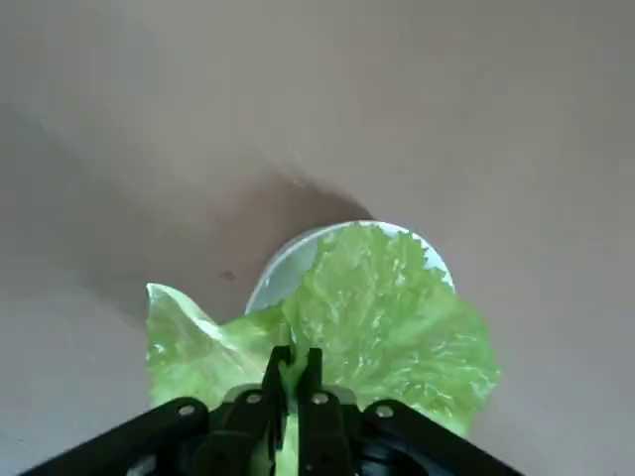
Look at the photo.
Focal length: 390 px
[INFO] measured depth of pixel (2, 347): 19.8 centimeters.
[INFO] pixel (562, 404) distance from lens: 32.4 centimeters.
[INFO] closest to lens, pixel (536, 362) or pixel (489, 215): Pixel (489, 215).
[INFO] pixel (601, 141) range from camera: 26.7 centimeters.
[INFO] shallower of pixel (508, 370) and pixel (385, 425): Pixel (385, 425).
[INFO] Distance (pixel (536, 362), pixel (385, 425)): 26.1 centimeters.
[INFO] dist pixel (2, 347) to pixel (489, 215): 29.4 centimeters.
